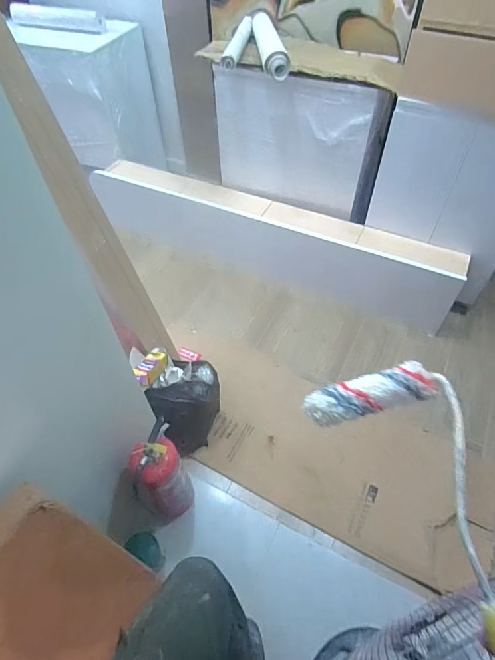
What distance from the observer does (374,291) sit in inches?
78.44

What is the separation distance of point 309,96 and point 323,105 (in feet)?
0.223

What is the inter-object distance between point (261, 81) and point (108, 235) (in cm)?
102.2

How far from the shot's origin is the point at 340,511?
1.401 metres

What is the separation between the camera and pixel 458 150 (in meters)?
1.459

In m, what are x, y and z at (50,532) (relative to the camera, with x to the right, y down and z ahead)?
(-0.361, 0.372, 0.724)

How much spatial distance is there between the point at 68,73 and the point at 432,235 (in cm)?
211.6

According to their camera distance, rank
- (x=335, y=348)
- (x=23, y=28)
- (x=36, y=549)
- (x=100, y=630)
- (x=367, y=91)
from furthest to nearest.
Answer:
(x=23, y=28), (x=335, y=348), (x=367, y=91), (x=100, y=630), (x=36, y=549)

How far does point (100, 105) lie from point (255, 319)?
1499 millimetres

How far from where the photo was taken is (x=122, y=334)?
4.385 feet

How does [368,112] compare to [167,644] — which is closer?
[167,644]

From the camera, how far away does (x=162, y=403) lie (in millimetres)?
1331

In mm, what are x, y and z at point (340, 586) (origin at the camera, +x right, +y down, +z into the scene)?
(292, 806, 1238)

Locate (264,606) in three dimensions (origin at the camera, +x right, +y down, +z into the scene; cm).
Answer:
(5.5, 89.3, 127.4)

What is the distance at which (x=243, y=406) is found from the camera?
5.545 ft

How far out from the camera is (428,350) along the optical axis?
1.828 m

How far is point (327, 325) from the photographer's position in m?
1.937

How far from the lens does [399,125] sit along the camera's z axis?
59.07 inches

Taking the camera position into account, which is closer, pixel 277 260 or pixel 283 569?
pixel 283 569

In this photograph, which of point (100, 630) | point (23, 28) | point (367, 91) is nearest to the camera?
point (100, 630)

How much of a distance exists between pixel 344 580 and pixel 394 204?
4.814 feet

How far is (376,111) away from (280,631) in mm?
1833

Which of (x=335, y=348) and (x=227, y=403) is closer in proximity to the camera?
(x=227, y=403)
